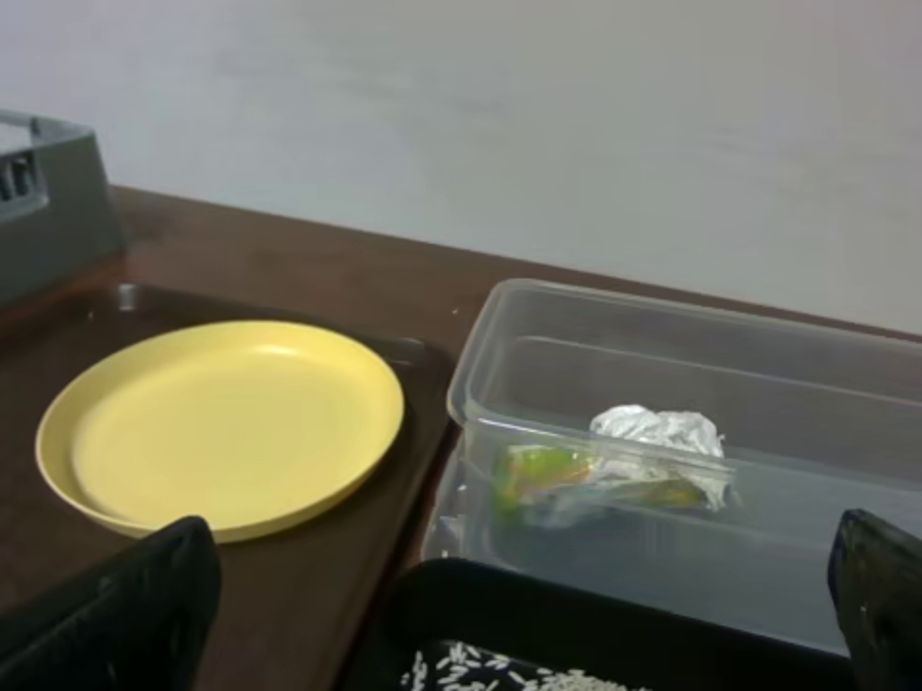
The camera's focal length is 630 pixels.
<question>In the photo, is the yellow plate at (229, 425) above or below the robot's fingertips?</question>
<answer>above</answer>
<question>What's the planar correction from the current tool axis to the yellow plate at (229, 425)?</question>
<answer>0.164 m left, then 0.121 m down</answer>
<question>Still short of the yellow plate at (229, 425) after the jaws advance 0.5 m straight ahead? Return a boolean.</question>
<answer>false</answer>
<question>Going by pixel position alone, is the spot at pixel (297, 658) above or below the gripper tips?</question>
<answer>below</answer>
